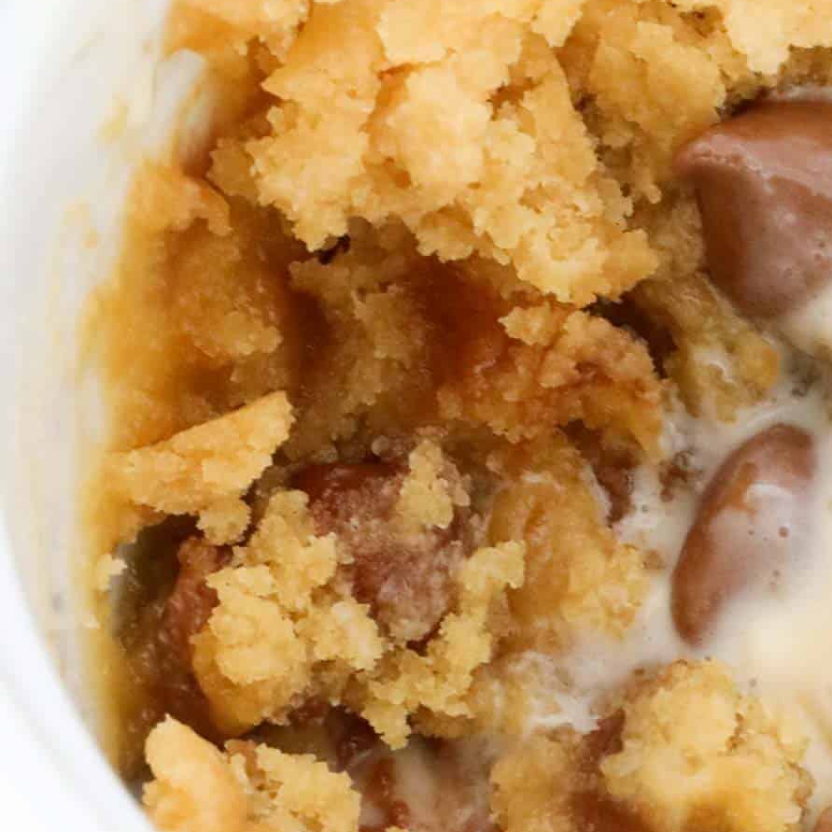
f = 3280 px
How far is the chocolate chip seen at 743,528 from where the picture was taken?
14.4 cm
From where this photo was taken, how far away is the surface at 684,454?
15.0 cm
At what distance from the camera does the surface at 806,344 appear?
14.8 cm
